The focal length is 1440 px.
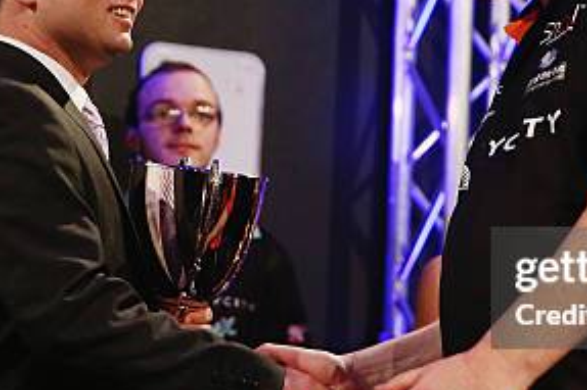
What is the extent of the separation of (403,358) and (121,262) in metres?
0.56

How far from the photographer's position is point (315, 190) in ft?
17.8

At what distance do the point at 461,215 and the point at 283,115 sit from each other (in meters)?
3.38

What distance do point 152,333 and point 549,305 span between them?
96 centimetres

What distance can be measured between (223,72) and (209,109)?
2.02ft

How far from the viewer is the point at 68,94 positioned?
108 inches

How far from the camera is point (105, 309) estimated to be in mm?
2458

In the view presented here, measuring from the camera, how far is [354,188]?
550cm

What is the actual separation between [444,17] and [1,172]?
3.44 metres

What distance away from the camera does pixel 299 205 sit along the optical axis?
541cm

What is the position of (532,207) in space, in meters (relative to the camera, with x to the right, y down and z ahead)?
(0.32, 0.02, 1.93)

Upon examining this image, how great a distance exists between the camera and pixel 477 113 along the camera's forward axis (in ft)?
18.1

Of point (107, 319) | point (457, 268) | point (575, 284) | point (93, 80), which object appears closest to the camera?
point (575, 284)

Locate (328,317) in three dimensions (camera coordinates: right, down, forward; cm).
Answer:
(13, 46, 543)

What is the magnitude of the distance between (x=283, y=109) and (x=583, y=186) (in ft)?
11.6

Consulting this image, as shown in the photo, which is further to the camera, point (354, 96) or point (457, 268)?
point (354, 96)

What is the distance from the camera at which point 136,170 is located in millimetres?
2802

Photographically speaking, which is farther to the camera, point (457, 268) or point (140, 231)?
point (140, 231)

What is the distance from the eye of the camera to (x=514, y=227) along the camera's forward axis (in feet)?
6.36

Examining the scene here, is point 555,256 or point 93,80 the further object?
point 93,80

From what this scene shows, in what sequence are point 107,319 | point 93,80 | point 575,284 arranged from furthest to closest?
point 93,80 > point 107,319 > point 575,284

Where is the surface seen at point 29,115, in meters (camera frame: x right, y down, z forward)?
(-0.46, -0.14, 2.52)

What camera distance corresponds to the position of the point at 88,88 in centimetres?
506
